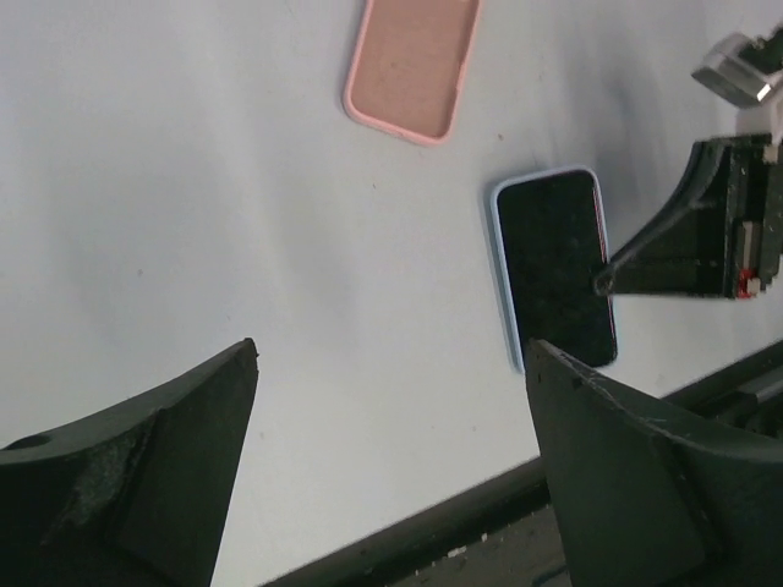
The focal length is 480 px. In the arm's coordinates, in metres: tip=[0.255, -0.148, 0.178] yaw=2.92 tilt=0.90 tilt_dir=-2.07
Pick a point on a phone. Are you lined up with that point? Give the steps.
Phone: at (547, 217)
Spot straight below the gripper: (307, 319)
Offset right in the picture ≈ 0.175 m
Offset up in the picture ≈ 0.070 m
Picture right, in the arm's axes = (cos(yaw), sin(yaw)) = (cos(2.92), sin(2.92)) = (-0.976, 0.220)
Picture up, in the arm's axes = (-sin(yaw), cos(yaw)) = (-0.220, -0.976)
Move = offset right · picture right + offset up · picture up = 0.175 · (-0.976, 0.220) + 0.070 · (-0.220, -0.976) = (-0.186, -0.030) m
Target = tip + move = (0.255, -0.148) + (-0.186, -0.030) = (0.069, -0.178) m
Length of the move = √((-0.186)² + (-0.030)²) = 0.188 m
Lined up (within 0.02 m)? 0.188 ≥ 0.02, so no
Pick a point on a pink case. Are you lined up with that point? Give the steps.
Pink case: at (414, 43)
Spot straight below the gripper: (307, 319)
Offset right in the picture ≈ 0.072 m
Offset up in the picture ≈ 0.182 m
Picture right, in the arm's axes = (cos(yaw), sin(yaw)) = (cos(2.92), sin(2.92)) = (-0.976, 0.220)
Picture up, in the arm's axes = (-sin(yaw), cos(yaw)) = (-0.220, -0.976)
Move = offset right · picture right + offset up · picture up = 0.072 · (-0.976, 0.220) + 0.182 · (-0.220, -0.976) = (-0.110, -0.162) m
Target = tip + move = (0.255, -0.148) + (-0.110, -0.162) = (0.145, -0.310) m
Length of the move = √((-0.110)² + (-0.162)²) = 0.196 m
Lined up (within 0.02 m)? 0.196 ≥ 0.02, so no
